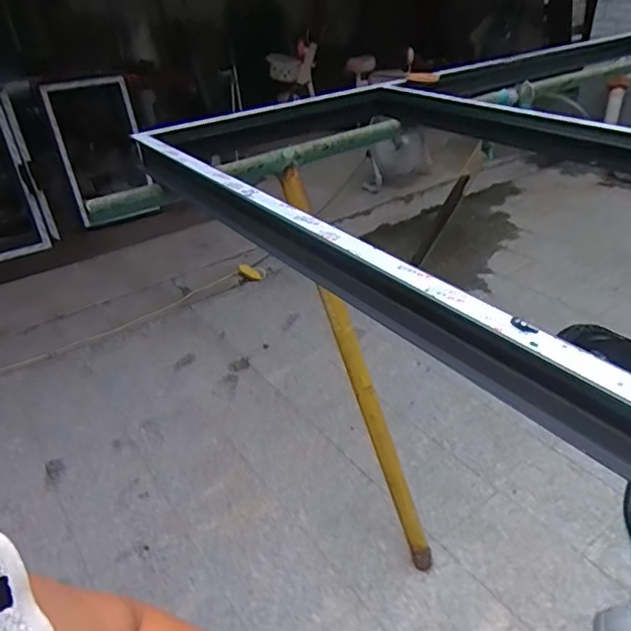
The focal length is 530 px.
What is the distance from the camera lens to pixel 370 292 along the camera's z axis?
2.379 feet

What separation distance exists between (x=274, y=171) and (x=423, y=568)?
1190 mm

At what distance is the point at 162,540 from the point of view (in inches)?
68.06

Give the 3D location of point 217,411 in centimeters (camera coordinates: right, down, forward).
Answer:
(-40.1, 39.5, 217.7)

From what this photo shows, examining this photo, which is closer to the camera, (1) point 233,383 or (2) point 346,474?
(2) point 346,474

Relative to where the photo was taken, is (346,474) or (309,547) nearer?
(309,547)

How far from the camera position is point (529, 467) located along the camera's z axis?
1.84m

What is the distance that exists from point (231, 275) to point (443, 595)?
1.96 m

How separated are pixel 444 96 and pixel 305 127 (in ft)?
1.77

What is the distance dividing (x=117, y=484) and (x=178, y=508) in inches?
9.71

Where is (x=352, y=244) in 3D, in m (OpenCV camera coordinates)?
(0.049, -0.093, 0.702)

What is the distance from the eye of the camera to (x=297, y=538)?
5.517 ft

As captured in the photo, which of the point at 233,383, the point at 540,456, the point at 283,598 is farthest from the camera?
the point at 233,383

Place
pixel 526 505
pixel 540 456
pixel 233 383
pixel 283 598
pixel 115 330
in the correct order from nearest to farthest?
pixel 283 598
pixel 526 505
pixel 540 456
pixel 233 383
pixel 115 330

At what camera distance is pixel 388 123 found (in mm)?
1544

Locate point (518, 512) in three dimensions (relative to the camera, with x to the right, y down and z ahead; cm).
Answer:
(64.6, 62.7, 168.6)

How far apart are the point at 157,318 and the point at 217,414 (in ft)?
2.58

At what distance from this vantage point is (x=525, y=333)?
51.9 centimetres

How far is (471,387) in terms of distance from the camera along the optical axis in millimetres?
2148

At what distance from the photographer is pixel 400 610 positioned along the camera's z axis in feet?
4.78

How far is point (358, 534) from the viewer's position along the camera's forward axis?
5.425ft

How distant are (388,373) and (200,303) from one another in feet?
3.61

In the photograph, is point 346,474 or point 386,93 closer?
point 386,93
